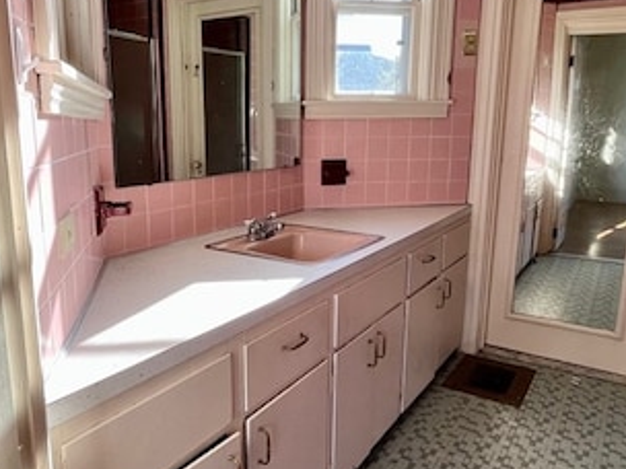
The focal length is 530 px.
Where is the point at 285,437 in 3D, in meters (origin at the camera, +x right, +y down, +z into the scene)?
(-0.08, 0.53, 1.39)

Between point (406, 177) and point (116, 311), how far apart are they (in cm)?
185

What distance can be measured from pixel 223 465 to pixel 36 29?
0.94 m

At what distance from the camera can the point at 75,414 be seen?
796 mm

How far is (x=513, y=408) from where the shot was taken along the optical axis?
245cm

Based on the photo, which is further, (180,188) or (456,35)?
(456,35)

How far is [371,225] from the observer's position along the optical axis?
7.34 feet

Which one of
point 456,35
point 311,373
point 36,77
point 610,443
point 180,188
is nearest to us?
point 36,77

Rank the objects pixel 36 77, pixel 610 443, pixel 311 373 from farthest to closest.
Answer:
pixel 610 443, pixel 311 373, pixel 36 77

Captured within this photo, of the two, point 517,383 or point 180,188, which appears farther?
point 517,383

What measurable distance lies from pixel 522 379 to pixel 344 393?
139 centimetres

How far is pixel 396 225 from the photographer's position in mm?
2244

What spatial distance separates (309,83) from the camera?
2.42m

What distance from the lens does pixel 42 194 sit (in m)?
0.89

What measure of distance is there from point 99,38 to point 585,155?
235 centimetres

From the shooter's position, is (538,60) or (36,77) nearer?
(36,77)

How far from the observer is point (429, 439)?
2190 millimetres

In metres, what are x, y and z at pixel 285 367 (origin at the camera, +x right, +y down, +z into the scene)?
(-0.08, 0.34, 1.35)

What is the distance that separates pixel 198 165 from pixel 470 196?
4.97 feet

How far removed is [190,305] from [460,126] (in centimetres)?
195

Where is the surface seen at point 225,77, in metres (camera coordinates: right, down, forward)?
(-0.32, -0.57, 1.90)

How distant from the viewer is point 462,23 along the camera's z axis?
2598 mm

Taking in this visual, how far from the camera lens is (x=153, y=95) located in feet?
5.35
